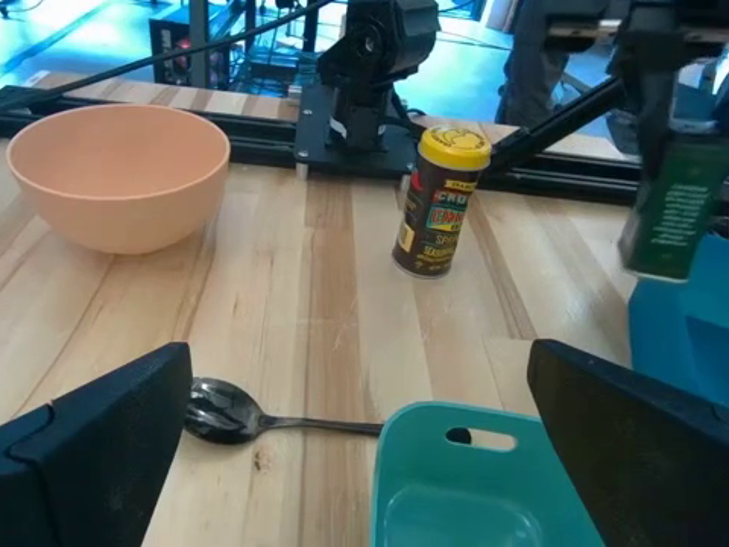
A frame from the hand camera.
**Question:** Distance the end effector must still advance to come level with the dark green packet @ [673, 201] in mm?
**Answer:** 166

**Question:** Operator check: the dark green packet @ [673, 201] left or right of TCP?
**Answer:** right

